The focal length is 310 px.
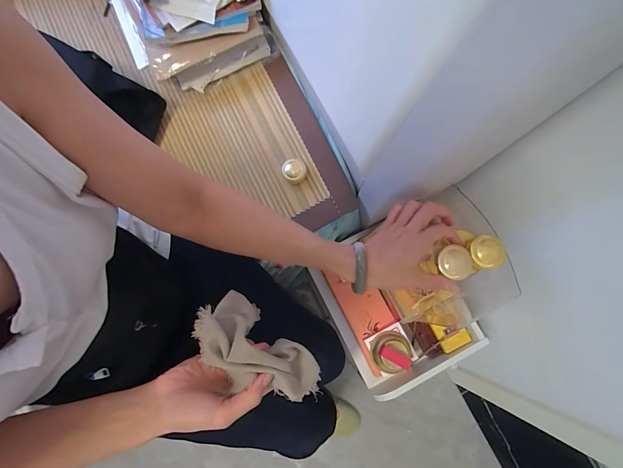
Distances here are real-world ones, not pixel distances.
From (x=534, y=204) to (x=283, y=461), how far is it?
0.974 metres

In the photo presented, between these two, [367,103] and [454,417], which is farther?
[454,417]

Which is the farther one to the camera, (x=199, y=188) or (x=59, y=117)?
(x=199, y=188)

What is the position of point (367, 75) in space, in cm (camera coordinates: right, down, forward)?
(13.0, -36.4, 72.3)

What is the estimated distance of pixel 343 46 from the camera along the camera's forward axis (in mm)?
704

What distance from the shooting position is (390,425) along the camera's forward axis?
0.975 meters

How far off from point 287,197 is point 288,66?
273 millimetres

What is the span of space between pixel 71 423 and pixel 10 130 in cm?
27.4

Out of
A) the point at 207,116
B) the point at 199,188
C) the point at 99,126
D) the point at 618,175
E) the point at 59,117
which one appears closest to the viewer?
the point at 59,117

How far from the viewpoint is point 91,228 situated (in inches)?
11.72

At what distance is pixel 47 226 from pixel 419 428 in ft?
3.580

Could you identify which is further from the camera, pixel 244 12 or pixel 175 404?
pixel 244 12

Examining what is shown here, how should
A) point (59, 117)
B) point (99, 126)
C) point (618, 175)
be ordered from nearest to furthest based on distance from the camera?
point (59, 117) → point (99, 126) → point (618, 175)

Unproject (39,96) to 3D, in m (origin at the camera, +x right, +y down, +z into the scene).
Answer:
(-0.178, -0.090, 0.205)

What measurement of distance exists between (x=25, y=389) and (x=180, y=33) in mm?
573

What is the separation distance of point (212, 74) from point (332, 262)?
496mm

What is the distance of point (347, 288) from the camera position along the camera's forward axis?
69.7 cm

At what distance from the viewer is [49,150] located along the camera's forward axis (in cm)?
21.8

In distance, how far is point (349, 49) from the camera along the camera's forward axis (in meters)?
0.702

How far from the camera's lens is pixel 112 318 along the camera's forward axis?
402 mm

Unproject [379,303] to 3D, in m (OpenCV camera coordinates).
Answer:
(0.149, 0.151, 0.686)

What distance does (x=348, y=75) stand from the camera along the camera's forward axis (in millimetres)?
757

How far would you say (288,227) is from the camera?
1.255ft
